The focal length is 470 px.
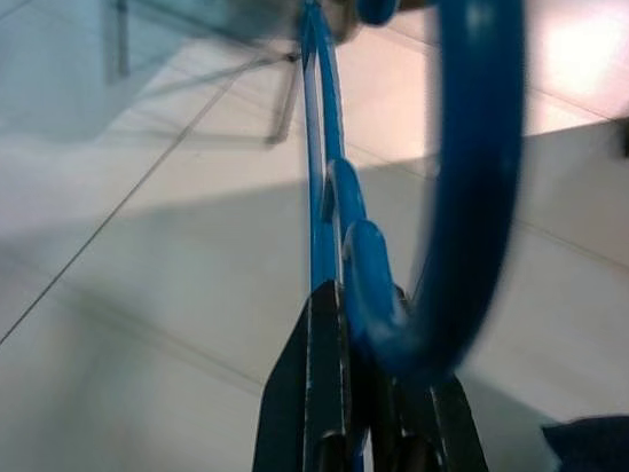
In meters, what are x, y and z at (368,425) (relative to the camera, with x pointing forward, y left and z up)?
(0.073, -0.008, -0.030)

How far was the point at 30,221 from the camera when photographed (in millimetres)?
863

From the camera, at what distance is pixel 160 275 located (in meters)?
0.85

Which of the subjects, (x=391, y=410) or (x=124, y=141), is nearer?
(x=391, y=410)

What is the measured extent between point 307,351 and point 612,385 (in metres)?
0.96

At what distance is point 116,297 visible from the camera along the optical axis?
0.82 meters

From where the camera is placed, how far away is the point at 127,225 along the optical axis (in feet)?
2.90

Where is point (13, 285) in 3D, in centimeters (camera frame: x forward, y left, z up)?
(80.7, 51.9, -8.6)

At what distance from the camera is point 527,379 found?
2.673ft

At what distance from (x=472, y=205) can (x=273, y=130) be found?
104.2 centimetres

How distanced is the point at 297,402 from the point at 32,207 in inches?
37.97

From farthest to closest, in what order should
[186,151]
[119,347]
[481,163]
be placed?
[186,151] → [119,347] → [481,163]

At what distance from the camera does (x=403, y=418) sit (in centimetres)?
6.6

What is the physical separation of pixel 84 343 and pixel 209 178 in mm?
386

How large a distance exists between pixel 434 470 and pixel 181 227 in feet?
2.87

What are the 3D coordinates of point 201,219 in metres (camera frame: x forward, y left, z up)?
(0.908, 0.219, 0.032)

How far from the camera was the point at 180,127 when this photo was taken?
102.6cm

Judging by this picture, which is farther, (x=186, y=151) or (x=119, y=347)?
(x=186, y=151)

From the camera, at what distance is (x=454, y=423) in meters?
0.07

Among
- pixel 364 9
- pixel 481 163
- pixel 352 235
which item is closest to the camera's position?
pixel 481 163

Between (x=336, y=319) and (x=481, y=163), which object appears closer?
(x=481, y=163)

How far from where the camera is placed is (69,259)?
2.753ft

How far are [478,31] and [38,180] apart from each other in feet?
3.35
